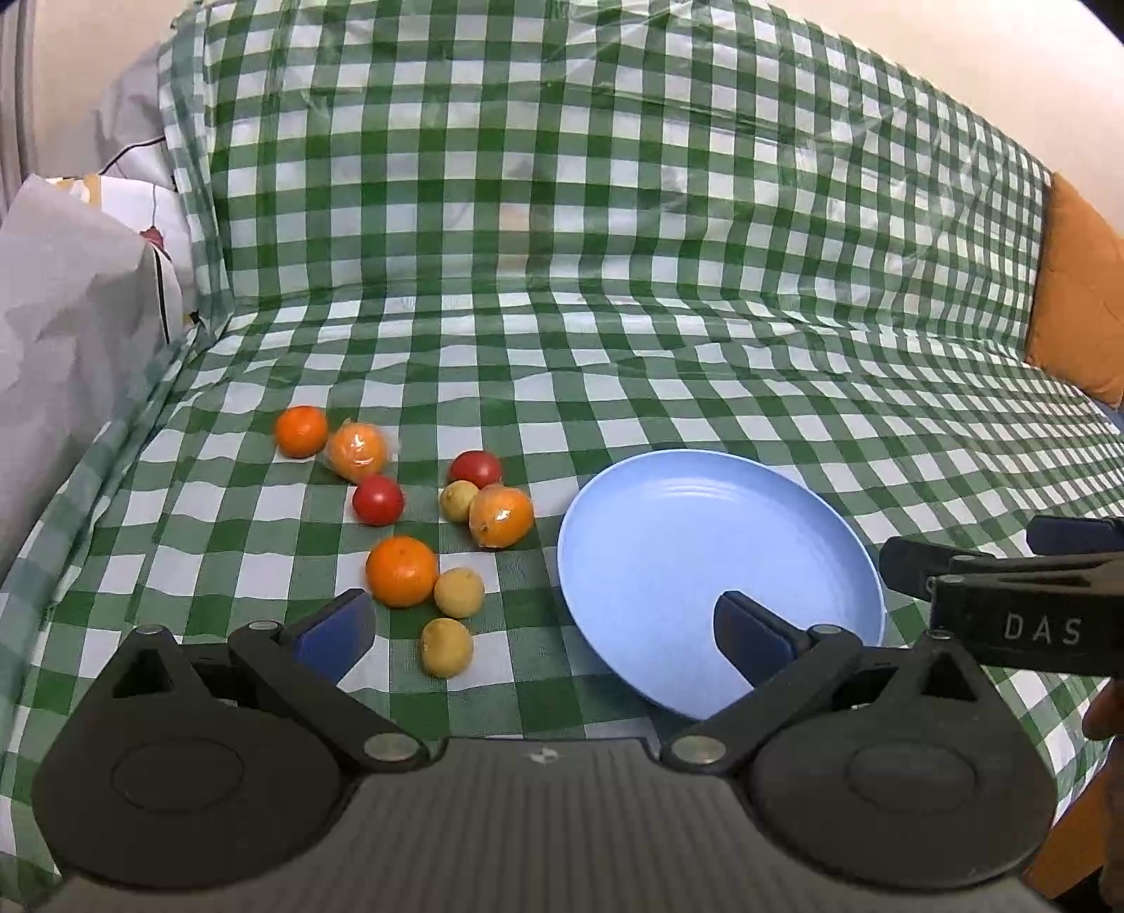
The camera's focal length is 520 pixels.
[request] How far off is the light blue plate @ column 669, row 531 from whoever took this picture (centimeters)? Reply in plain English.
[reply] The light blue plate @ column 669, row 531 lies at roughly 32.3cm from the camera.
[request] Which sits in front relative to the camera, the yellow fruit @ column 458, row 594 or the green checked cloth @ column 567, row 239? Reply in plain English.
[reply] Out of the yellow fruit @ column 458, row 594 and the green checked cloth @ column 567, row 239, closest to the camera is the yellow fruit.
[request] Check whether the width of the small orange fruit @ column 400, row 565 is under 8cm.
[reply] yes
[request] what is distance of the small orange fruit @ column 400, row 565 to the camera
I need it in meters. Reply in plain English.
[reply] Looking through the camera, the small orange fruit @ column 400, row 565 is about 0.259m away.
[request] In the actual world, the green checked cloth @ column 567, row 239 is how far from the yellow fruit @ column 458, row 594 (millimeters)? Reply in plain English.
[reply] A string stretched from the green checked cloth @ column 567, row 239 to the yellow fruit @ column 458, row 594 would measure 443mm.
